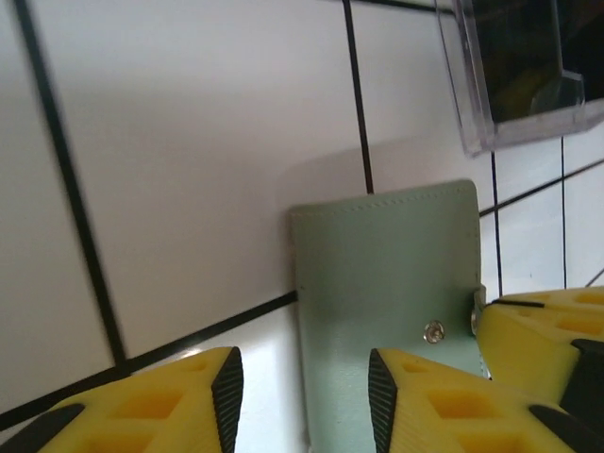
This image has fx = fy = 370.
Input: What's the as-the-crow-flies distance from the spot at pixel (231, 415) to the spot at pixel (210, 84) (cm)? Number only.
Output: 8.7
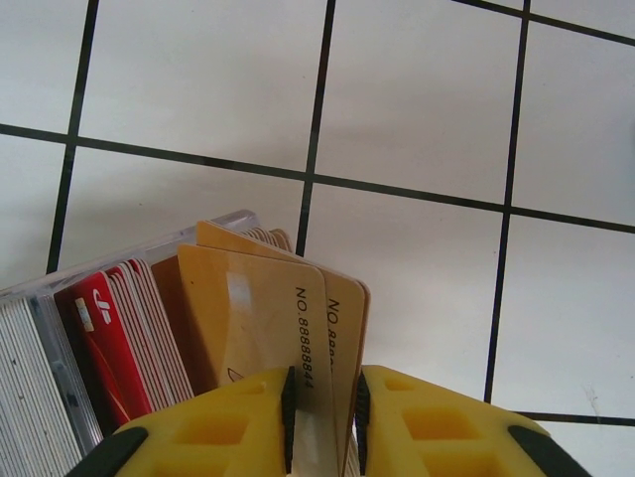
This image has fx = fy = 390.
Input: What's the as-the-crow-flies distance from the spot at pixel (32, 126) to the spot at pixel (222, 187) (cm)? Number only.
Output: 7.9
